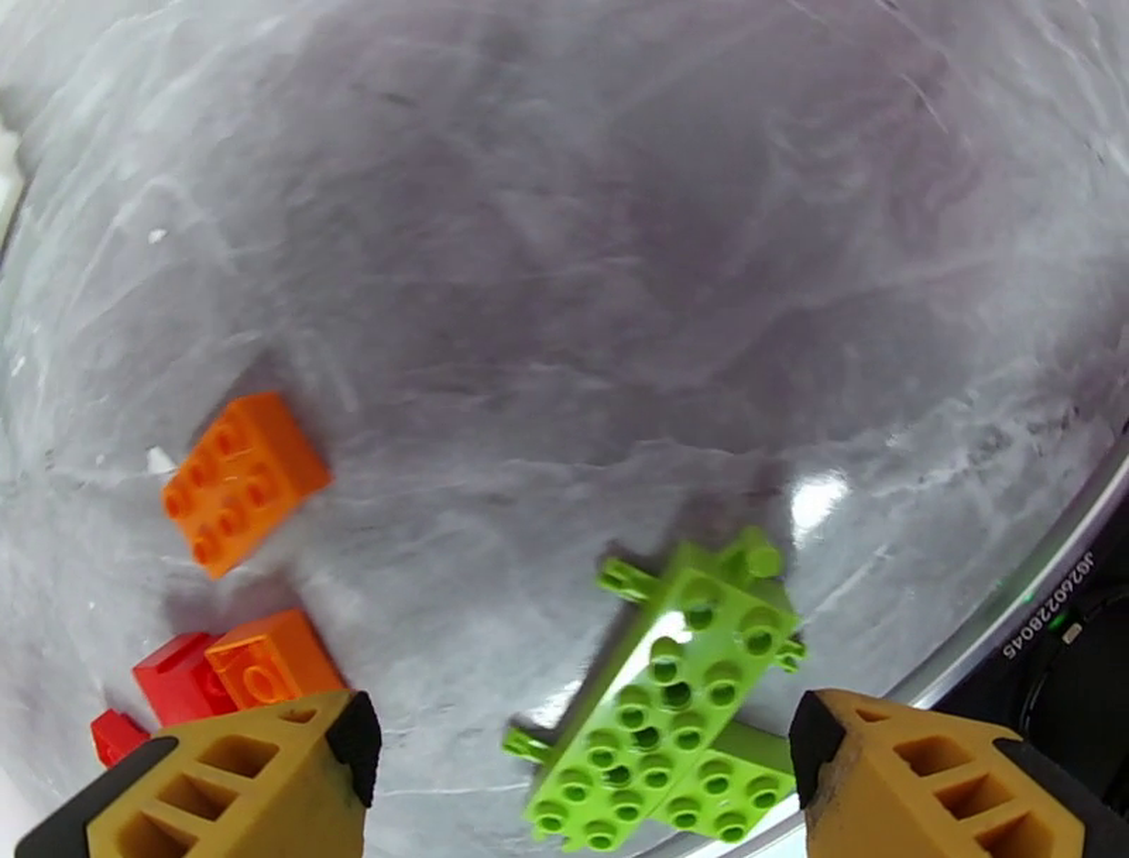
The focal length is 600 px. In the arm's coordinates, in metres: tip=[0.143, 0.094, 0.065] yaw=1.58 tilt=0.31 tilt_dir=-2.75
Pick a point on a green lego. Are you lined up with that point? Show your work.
Green lego: at (678, 692)
Going straight down, the gripper lands at: (614, 592)
Gap right in the image ≈ 0.017 m
Gap up in the image ≈ -0.022 m
Image right, in the arm's axes = (cos(yaw), sin(yaw)) = (cos(1.58), sin(1.58)) = (-0.009, 1.000)
Image up, in the arm's axes = (-sin(yaw), cos(yaw)) = (-1.000, -0.009)
Move = gap right × image right + gap up × image up = 0.017 × (-0.009, 1.000) + (-0.022) × (-1.000, -0.009) = (0.022, 0.017) m
Goal = tip + move = (0.143, 0.094) + (0.022, 0.017) = (0.165, 0.111) m
Distance to move = √(0.022² + 0.017²) = 0.028 m
Lined up (within 0.02 m)? 0.028 ≥ 0.02, so no
